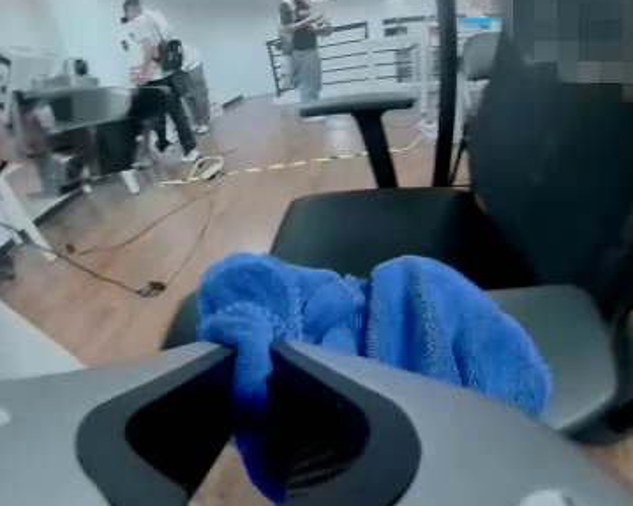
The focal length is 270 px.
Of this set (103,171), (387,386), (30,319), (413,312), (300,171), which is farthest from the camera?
(300,171)

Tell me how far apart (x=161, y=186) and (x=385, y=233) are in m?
1.97

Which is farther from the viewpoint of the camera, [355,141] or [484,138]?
[355,141]

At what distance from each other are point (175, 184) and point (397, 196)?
1.84 m

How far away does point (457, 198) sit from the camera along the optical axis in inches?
23.41

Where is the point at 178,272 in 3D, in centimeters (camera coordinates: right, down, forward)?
(-64.5, 10.7, 115.5)

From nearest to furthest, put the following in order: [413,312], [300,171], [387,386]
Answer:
[387,386]
[413,312]
[300,171]

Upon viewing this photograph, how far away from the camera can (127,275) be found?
1.15 meters

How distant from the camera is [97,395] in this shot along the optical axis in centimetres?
5.3

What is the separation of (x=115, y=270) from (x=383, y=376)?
155.1cm

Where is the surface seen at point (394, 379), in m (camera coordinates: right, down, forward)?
(0.025, 0.040, 0.083)

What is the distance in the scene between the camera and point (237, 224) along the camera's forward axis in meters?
1.39

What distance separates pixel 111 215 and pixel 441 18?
2.20m

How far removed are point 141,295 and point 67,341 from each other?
415mm

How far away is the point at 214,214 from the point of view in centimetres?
148.4

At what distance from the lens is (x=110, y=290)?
1079mm

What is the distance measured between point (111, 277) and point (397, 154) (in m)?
1.91

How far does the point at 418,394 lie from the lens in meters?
0.08

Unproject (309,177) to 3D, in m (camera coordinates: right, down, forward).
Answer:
(-0.036, -0.486, 1.672)

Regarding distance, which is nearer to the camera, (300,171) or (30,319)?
(30,319)

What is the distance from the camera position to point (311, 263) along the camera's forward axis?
53.4 centimetres

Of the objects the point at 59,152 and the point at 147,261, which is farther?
the point at 147,261

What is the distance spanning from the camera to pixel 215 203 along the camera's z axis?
157.2 cm
